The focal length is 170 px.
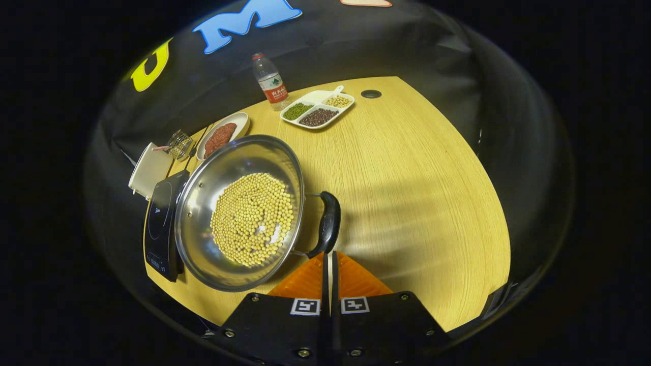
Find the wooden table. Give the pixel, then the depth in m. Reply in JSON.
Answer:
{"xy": [417, 193], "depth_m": 0.214}

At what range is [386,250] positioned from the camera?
186mm

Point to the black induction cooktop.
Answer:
(160, 223)

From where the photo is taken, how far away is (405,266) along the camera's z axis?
169 mm

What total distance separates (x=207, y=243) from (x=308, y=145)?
30.0 cm

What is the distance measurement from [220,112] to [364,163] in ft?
2.04

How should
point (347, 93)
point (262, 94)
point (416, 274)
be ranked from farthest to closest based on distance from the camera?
point (262, 94) > point (347, 93) > point (416, 274)

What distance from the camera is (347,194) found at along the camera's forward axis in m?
0.24

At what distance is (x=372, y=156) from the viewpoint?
0.865 feet

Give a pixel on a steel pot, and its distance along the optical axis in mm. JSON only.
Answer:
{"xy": [239, 213], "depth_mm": 257}

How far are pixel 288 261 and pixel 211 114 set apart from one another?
2.244 feet

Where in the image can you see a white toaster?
(147,170)

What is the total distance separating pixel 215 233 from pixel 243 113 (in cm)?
40.4

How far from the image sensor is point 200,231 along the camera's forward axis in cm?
24.4

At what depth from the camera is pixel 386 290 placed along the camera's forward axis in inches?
3.04

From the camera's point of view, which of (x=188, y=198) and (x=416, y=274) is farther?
(x=188, y=198)

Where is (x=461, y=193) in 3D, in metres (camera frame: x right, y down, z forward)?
(0.211, 0.013, 0.192)

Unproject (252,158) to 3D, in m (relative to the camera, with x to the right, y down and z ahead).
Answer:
(-0.139, -0.061, 0.279)

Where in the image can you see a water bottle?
[269, 81]

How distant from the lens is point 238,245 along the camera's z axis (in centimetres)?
22.7

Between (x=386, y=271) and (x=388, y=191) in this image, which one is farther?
(x=388, y=191)

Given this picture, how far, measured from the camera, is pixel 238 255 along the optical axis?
21.8 cm
